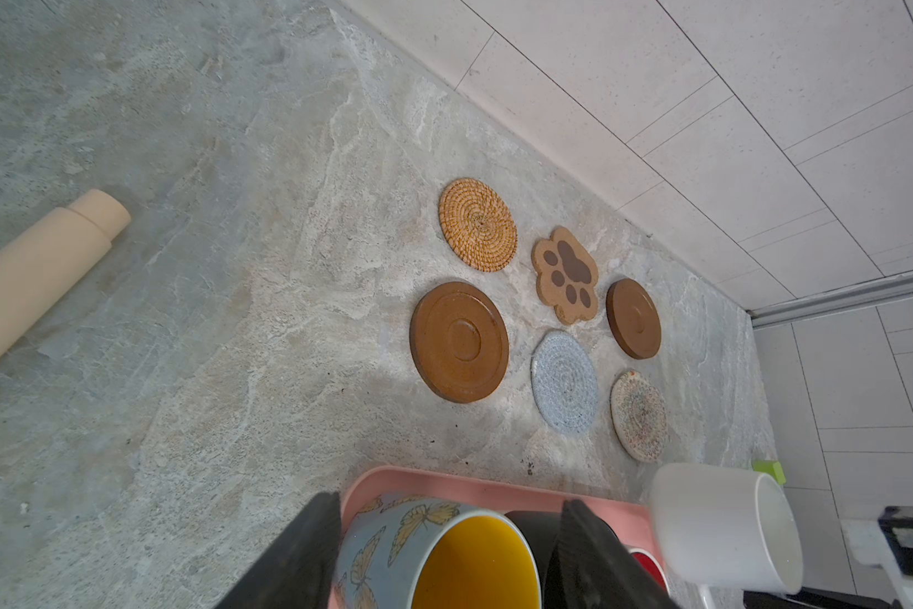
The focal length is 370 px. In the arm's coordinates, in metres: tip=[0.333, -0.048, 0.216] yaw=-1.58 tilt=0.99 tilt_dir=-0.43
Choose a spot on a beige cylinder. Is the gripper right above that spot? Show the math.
Beige cylinder: at (23, 289)
Where the gripper would land: (282, 485)
Gap right in the picture ≈ -0.151 m
Gap up in the picture ≈ 0.093 m
Picture right, in the arm's axes = (cos(yaw), sin(yaw)) = (cos(-1.58), sin(-1.58)) = (-0.009, -1.000)
Picture up, in the arm's axes = (-sin(yaw), cos(yaw)) = (1.000, -0.009)
Move = gap right × picture right + gap up × picture up = -0.151 × (-0.009, -1.000) + 0.093 × (1.000, -0.009) = (0.094, 0.150) m
Goal = tip + move = (0.333, -0.048) + (0.094, 0.150) = (0.427, 0.102) m
Distance to move = √(0.094² + 0.150²) = 0.177 m
Lined up (within 0.02 m)? 0.177 ≥ 0.02, so no
